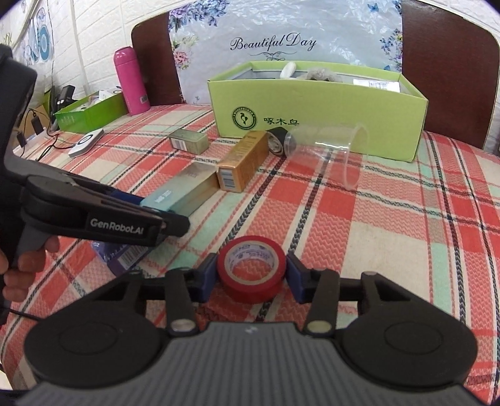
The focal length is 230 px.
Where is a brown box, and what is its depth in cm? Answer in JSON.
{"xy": [238, 166], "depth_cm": 21.9}
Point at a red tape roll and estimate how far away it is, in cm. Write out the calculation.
Location: (249, 284)
Edges: (217, 269), (285, 269)
Span in the image = 285 - 217 = 68 px
Physical span ≈ 3.8 cm
Depth = focal length · physical span / span in the image = 230 · 3.8 / 68 = 12.9 cm
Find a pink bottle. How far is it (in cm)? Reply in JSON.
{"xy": [125, 58], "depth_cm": 44.0}
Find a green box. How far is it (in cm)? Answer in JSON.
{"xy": [393, 117], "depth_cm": 21.6}
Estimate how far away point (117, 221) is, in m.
0.11
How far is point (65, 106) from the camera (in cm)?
59.7
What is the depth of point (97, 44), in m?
0.53
